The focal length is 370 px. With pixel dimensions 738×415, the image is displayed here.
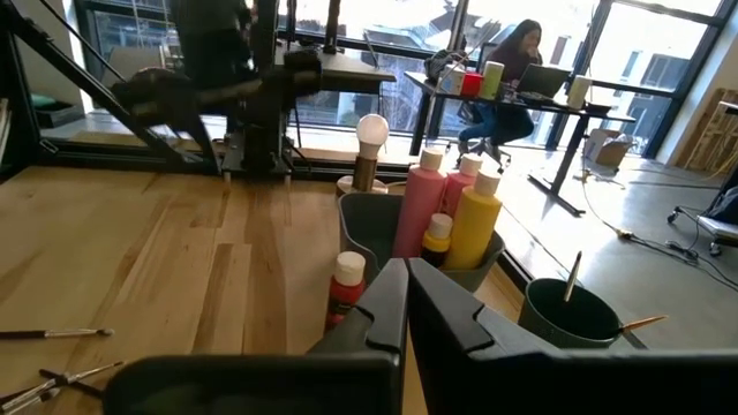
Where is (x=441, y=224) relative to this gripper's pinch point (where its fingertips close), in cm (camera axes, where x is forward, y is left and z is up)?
(33.7, -6.6, -0.2)

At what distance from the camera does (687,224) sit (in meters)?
3.125

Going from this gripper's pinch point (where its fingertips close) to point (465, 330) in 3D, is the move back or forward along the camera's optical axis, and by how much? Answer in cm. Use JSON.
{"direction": "back", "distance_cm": 4.4}

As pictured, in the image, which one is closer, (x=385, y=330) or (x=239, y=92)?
(x=385, y=330)

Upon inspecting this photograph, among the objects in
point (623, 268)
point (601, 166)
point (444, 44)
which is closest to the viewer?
point (623, 268)

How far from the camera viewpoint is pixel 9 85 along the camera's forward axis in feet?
1.792

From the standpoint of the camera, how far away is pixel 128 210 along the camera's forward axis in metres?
0.542

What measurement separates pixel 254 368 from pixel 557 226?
2.986 meters

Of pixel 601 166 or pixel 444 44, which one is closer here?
pixel 444 44

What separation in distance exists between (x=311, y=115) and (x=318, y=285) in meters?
3.128

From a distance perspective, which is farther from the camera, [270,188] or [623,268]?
[623,268]

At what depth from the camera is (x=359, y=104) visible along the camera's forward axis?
11.280ft

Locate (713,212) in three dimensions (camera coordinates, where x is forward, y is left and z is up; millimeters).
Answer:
(2934, -2674, -43)

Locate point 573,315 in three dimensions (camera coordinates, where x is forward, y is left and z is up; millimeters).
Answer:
(361, -192, -105)

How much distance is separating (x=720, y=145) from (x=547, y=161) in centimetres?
233.9

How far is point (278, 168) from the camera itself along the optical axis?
707 millimetres

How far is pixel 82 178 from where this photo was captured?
0.602 metres

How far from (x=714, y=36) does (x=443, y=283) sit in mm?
5735

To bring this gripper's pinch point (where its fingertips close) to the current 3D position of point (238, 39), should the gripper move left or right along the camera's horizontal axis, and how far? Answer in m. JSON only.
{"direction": "left", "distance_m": 0.131}

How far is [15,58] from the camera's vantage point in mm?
536

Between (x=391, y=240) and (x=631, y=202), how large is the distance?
3619 mm

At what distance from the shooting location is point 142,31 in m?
2.898

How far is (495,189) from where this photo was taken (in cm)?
43.7

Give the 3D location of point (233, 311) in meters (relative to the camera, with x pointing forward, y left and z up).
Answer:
(0.404, 0.156, -0.114)

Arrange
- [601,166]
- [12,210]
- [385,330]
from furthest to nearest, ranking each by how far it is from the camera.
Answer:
[601,166] → [12,210] → [385,330]

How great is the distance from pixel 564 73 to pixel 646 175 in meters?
2.426

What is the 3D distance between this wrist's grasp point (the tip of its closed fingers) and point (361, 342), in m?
0.051
